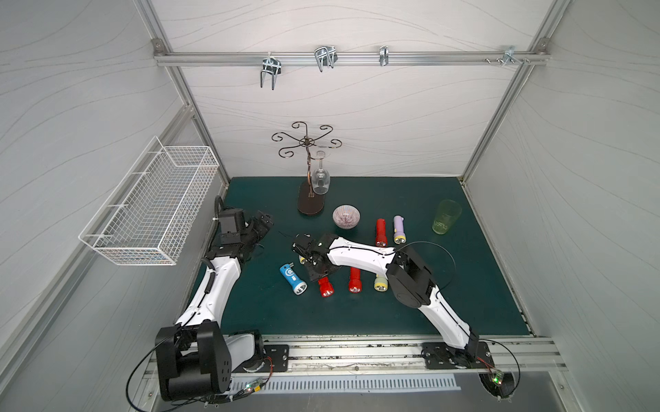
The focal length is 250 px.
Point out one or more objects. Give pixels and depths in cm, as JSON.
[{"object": "blue flashlight", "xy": [298, 287], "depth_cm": 85.4}, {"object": "aluminium base rail", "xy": [514, 357], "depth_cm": 68.1}, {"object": "dark metal cup stand", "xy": [309, 143], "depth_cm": 92.1}, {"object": "green translucent cup", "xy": [449, 209], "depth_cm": 98.4}, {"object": "clear wine glass", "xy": [320, 177], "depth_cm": 90.8}]
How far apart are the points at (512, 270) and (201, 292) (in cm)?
105.5
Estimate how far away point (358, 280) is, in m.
0.879
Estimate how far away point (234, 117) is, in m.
1.007
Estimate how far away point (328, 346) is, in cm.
78.3
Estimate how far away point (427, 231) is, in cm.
105.1
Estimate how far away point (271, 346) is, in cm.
76.6
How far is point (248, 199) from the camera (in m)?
1.132
